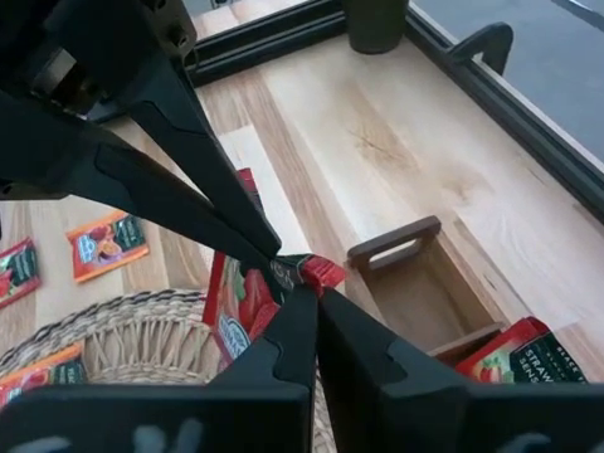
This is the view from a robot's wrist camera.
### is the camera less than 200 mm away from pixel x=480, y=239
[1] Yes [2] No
2

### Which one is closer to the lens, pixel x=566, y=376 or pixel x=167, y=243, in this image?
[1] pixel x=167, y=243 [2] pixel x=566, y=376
2

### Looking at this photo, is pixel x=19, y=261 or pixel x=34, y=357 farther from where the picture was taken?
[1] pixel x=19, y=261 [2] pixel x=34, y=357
1

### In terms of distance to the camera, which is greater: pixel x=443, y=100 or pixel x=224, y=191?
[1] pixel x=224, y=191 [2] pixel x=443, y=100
2

